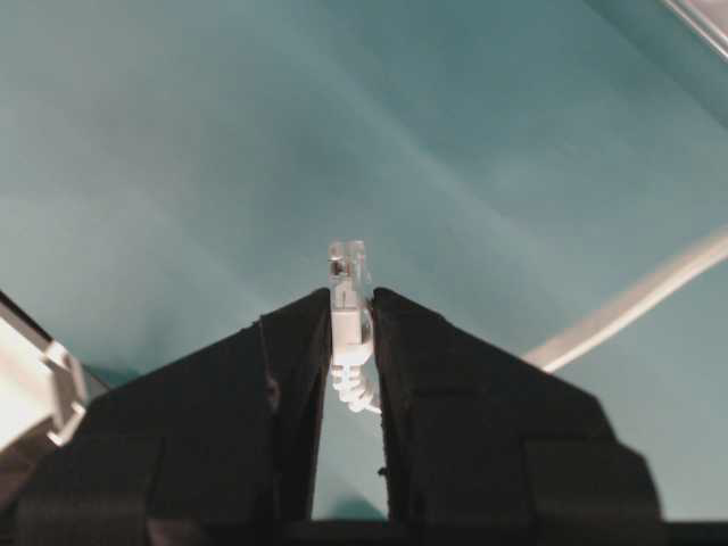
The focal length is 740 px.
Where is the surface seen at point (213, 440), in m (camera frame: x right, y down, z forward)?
(-0.015, 0.016, 0.078)

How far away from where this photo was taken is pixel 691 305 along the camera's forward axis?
211 mm

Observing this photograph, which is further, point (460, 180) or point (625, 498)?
point (460, 180)

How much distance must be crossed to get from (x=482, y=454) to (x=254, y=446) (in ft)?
0.08

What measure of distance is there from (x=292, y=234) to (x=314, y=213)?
10 millimetres

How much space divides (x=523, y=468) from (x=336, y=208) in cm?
15.7

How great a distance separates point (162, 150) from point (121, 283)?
0.05 metres

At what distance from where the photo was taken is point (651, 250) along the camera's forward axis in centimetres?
20.9

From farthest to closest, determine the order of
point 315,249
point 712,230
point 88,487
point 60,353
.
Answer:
point 60,353 → point 315,249 → point 712,230 → point 88,487

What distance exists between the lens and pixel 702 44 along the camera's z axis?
188 mm

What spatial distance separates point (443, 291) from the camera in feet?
0.74

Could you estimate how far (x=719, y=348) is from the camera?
0.21 meters

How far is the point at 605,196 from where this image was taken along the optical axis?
0.21 m

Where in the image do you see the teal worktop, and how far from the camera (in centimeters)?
(171, 138), 22.7 centimeters

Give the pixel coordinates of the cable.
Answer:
[347,298]

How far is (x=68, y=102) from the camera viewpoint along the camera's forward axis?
0.755ft

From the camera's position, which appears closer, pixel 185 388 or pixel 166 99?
pixel 185 388

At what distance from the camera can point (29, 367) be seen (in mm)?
271

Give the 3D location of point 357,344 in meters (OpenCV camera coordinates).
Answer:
(0.000, 0.013, 0.158)
